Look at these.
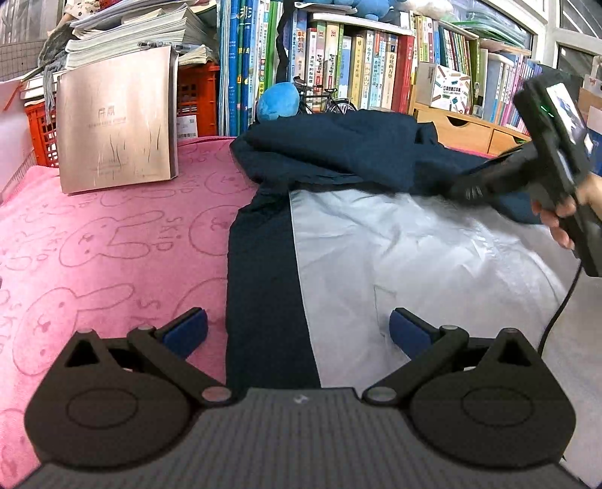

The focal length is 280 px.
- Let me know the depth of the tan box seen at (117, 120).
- 242 mm
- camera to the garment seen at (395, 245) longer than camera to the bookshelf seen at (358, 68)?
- no
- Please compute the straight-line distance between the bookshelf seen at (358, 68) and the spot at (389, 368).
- 510 mm
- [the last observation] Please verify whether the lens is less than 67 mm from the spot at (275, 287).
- no
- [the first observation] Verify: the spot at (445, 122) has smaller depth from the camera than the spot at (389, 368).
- no
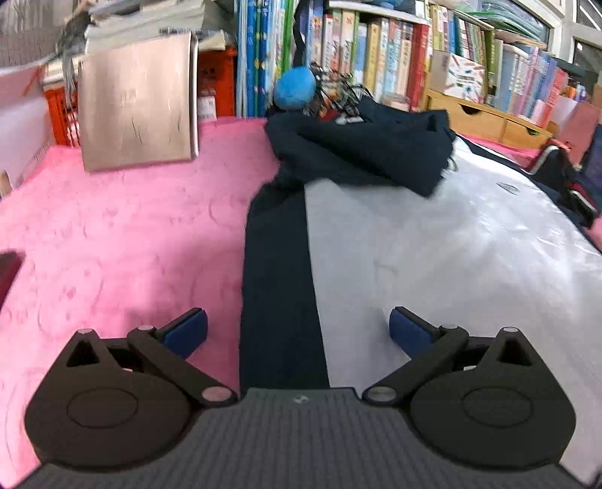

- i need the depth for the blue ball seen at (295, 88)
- 392 mm
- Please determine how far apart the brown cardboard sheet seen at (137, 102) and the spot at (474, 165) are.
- 449 mm
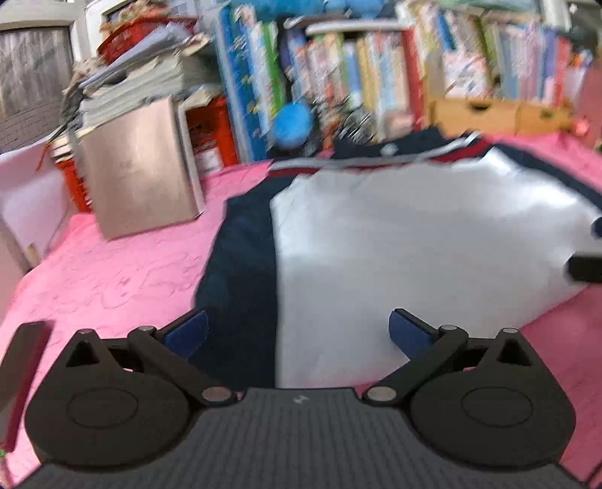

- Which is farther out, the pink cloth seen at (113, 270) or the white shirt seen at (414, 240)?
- the pink cloth
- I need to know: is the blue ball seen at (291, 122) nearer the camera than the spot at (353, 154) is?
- no
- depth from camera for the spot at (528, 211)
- 204 mm
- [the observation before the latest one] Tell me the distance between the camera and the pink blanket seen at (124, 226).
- 210 mm
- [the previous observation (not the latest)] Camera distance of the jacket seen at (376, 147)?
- 277 mm
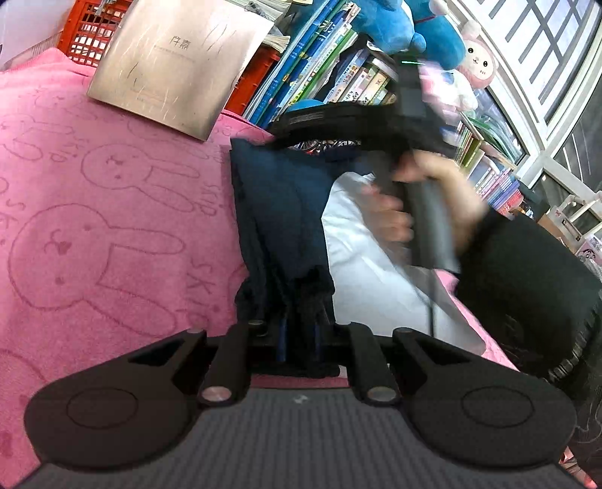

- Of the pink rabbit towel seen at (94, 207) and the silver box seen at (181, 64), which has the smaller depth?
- the pink rabbit towel
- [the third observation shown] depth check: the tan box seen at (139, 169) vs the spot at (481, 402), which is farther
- the tan box seen at (139, 169)
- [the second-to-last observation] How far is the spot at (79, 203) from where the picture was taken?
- 436 mm
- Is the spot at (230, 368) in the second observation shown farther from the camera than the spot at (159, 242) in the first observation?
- no
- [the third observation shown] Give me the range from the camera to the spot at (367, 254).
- 200 mm
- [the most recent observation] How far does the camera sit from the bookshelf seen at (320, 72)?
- 417 mm
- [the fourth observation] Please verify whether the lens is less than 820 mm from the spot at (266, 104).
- yes
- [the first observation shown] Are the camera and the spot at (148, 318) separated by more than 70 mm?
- yes
